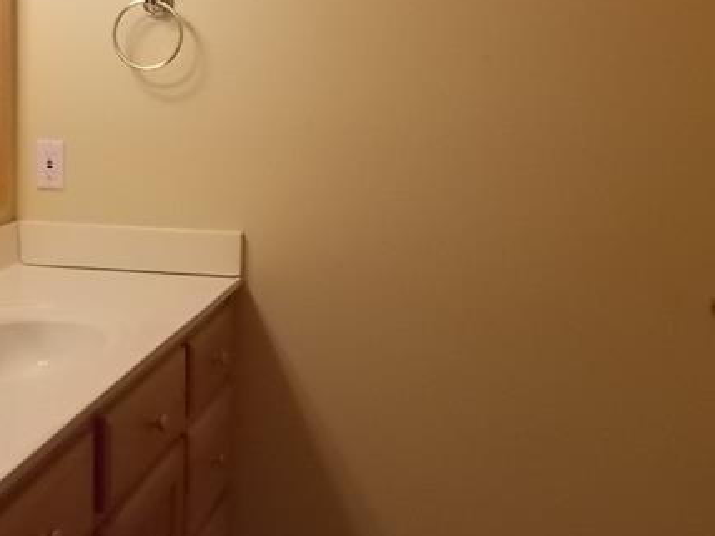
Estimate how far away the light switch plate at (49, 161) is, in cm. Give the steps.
Edge pixels: (49, 138), (49, 190)
Physical size ≈ 12.1 cm
Size in pixels = 190 − 138 = 52 px
Focal length ≈ 1130 px
Distance from the camera = focal length × physical size / size in pixels = 1130 × 12.1 / 52 = 262.9 cm
